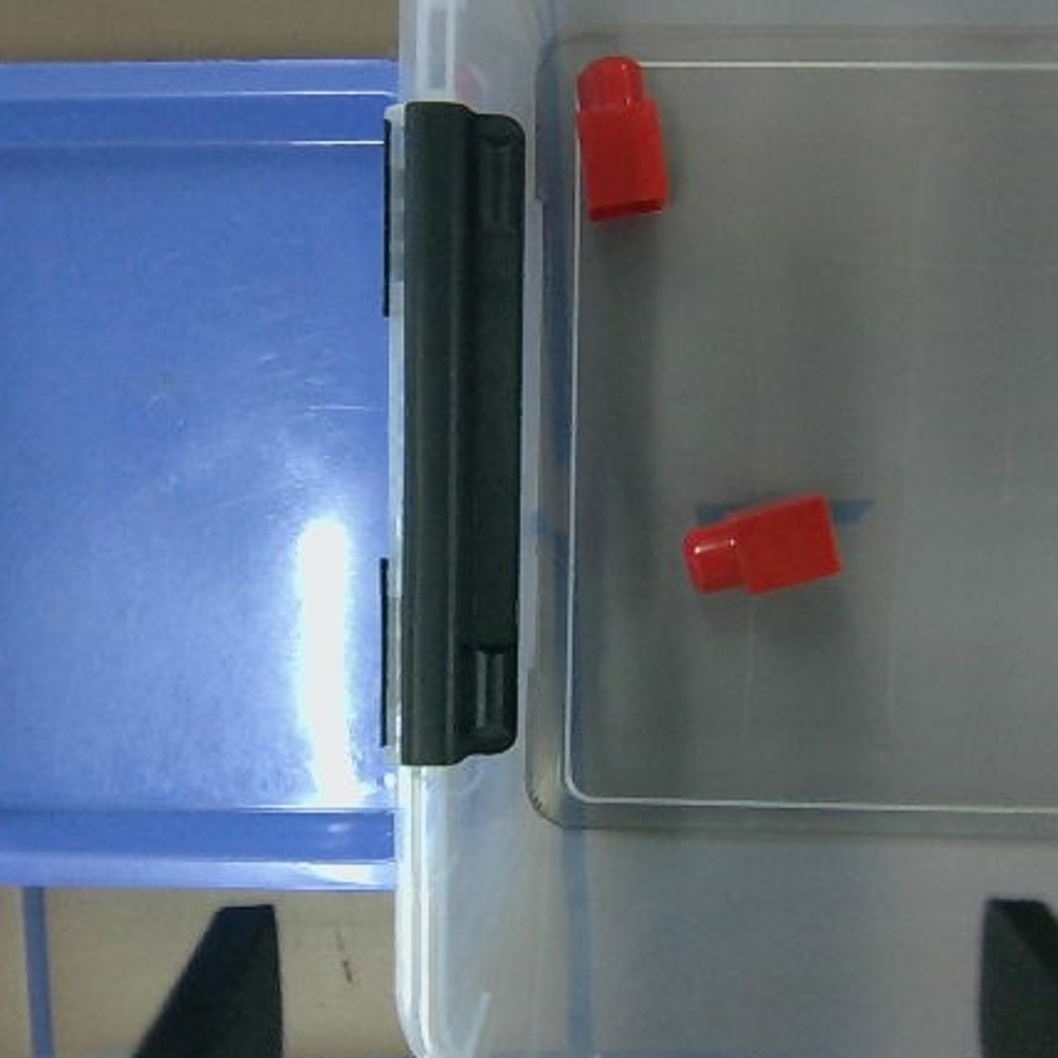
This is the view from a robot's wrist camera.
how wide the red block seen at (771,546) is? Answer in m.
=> 0.03 m
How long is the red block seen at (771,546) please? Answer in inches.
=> 2 in
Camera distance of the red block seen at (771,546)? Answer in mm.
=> 443 mm
